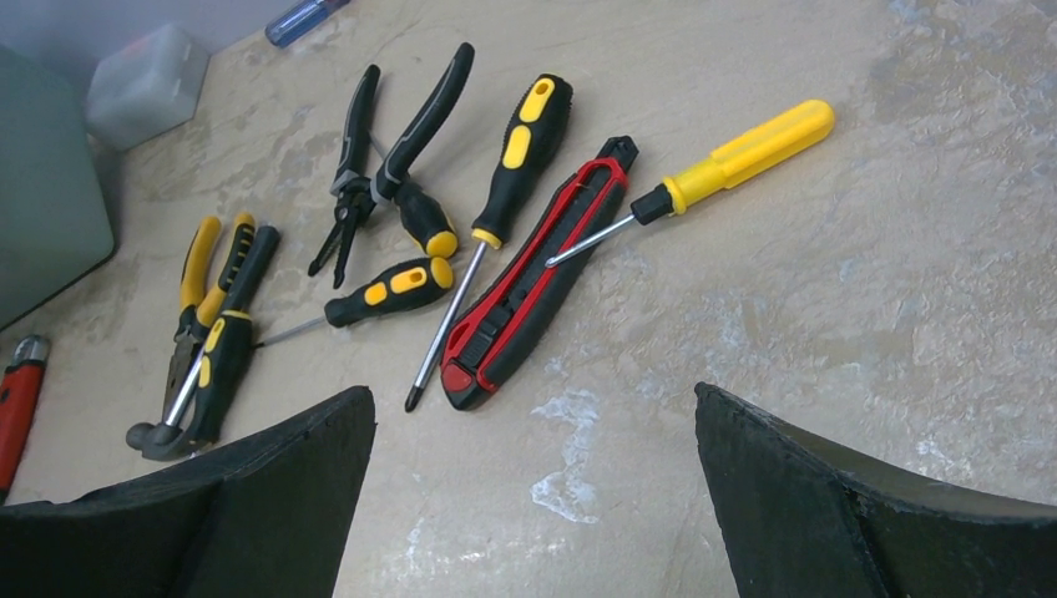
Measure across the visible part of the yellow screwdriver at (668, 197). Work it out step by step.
Physical size: about 14.5 cm
Opposite edges: (546, 263), (832, 110)
Size in pixels = sqrt((832 - 546)^2 + (263 - 110)^2) = 324 px
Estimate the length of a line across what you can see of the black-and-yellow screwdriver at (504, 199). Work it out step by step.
Physical size: about 19.5 cm
Opposite edges: (411, 409), (559, 78)
Size in pixels = sqrt((559 - 411)^2 + (409 - 78)^2) = 363 px
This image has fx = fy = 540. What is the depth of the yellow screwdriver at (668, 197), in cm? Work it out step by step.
Depth = focal length * physical size / size in pixels = 540 * 14.5 / 324 = 24.2 cm
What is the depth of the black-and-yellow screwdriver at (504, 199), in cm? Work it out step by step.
Depth = focal length * physical size / size in pixels = 540 * 19.5 / 363 = 29.0 cm
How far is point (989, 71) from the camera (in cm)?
23.2
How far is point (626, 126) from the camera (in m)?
0.30
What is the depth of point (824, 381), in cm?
21.4
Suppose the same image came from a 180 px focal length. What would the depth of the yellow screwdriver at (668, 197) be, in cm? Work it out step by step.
Depth = focal length * physical size / size in pixels = 180 * 14.5 / 324 = 8.1 cm
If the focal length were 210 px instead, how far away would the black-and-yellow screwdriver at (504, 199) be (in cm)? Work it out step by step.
Depth = focal length * physical size / size in pixels = 210 * 19.5 / 363 = 11.3 cm
